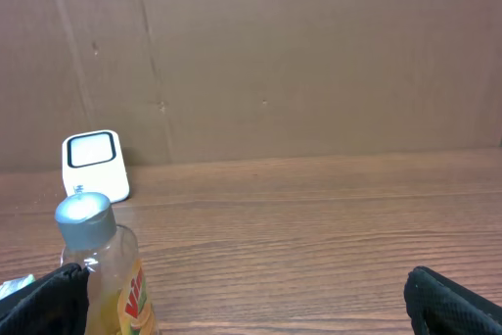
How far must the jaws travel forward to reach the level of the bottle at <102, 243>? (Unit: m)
0.080 m
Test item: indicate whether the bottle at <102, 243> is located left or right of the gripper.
Left
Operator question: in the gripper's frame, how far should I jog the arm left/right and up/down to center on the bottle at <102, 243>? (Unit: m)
Left: 0.092 m, then down: 0.050 m
